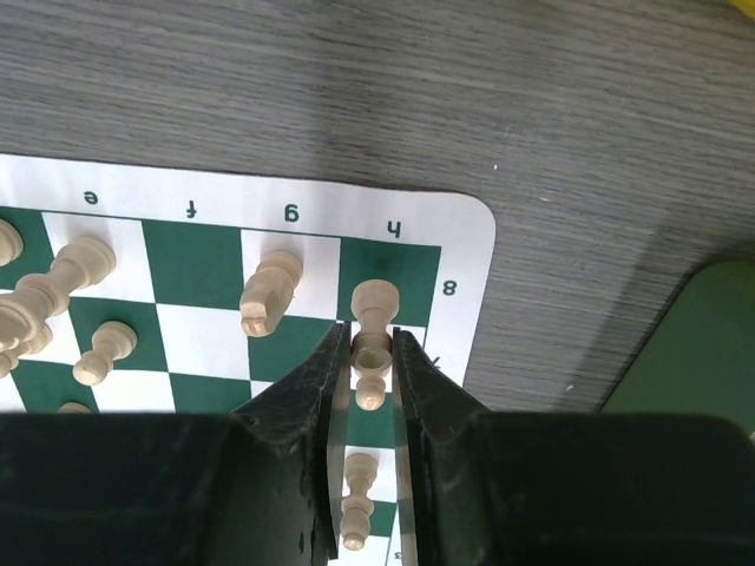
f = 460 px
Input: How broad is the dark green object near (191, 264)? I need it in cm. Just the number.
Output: 4
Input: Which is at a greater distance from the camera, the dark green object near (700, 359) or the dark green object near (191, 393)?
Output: dark green object near (191, 393)
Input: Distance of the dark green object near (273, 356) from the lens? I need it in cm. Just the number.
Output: 20
